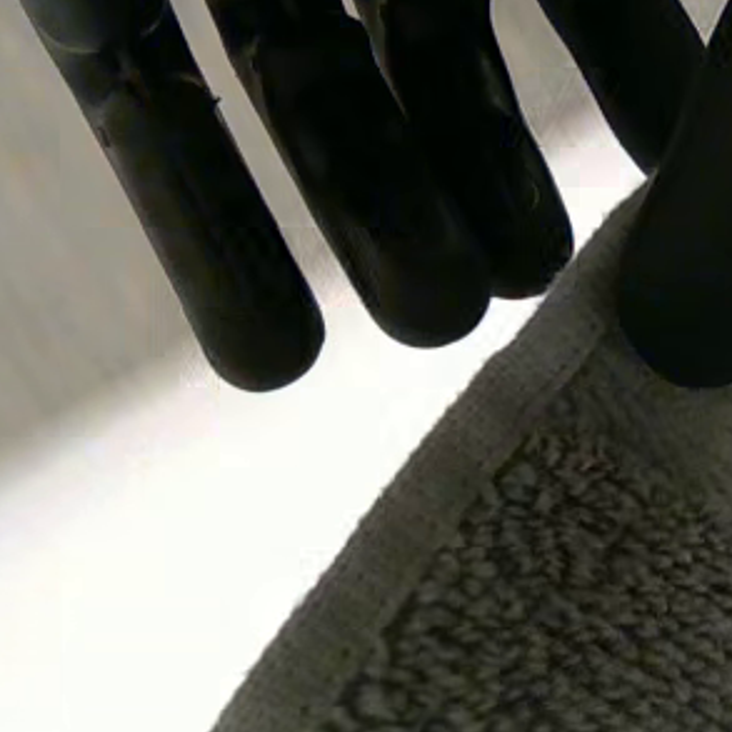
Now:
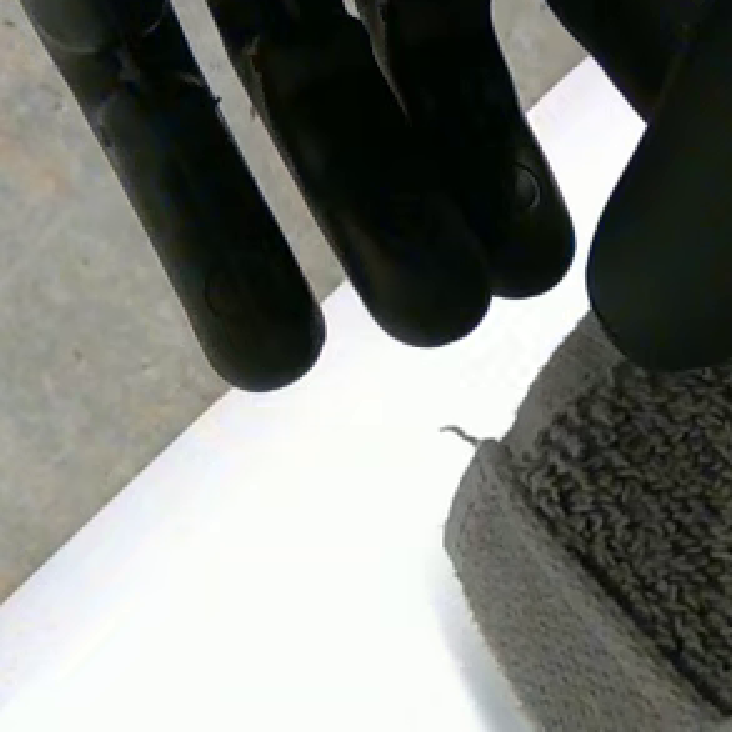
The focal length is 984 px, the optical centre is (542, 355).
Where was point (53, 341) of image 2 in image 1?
[8, 320]
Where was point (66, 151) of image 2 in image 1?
[52, 176]
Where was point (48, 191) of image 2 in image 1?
[31, 203]
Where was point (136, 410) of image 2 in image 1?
[62, 388]
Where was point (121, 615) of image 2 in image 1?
[19, 548]
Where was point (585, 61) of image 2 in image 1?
hidden
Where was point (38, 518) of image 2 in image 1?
out of view
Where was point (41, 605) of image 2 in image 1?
out of view
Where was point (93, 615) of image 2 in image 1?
out of view
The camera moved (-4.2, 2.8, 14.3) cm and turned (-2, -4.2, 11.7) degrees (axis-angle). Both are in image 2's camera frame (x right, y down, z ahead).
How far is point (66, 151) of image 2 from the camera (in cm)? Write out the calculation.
In image 1: (52, 176)
Lens distortion: small
Without the rotation = (52, 176) rotated by (2, 4.2, -11.7) degrees = (108, 240)
Disparity in y = 240 − 151 = 89 px
Pixels from centre = 240 − 355 = -115 px
Depth = (focal length × move down − pixels from centre × move ahead) / disparity = (984 × 2.8 − (-115) × 14.3) / 89 = (2755.2 − (-1644.5)) / 89 = 4399.7 / 89 = 49.4 cm
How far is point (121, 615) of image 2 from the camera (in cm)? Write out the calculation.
In image 1: (19, 548)
Lens distortion: small
Without the rotation = (19, 548) rotated by (2, 4.2, -11.7) degrees = (155, 597)
Disparity in x = 155 − 121 = 34 px
Pixels from centre = 155 − 542 = -387 px
Depth = (focal length × move right − pixels from centre × move ahead) / disparity = (984 × (-4.2) − (-387) × 14.3) / 34 = (-4132.8 − (-5534.1)) / 34 = 1401.3 / 34 = 41.2 cm
